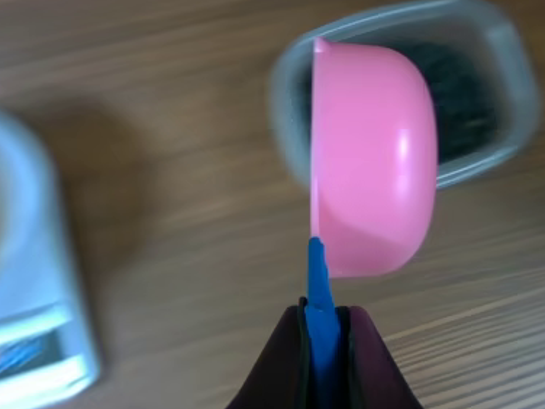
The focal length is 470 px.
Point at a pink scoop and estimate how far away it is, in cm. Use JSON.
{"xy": [376, 144], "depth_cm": 12.2}
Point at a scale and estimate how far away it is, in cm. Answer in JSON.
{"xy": [5, 361], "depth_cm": 30.7}
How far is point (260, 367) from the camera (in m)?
0.07
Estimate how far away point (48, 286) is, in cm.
31.4
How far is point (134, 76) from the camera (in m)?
0.36
